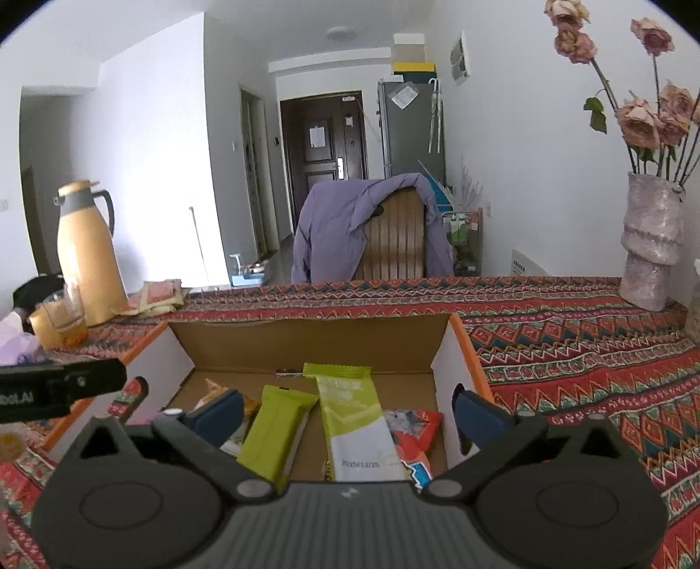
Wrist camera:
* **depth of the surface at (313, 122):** 4.052 m
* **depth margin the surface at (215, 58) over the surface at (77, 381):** 1.967 m
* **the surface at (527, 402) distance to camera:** 0.279 m
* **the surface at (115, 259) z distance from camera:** 0.578 m
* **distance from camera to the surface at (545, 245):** 1.071 m
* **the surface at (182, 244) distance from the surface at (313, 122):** 2.740 m
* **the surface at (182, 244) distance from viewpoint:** 2.629 m
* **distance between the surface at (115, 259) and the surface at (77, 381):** 0.612 m
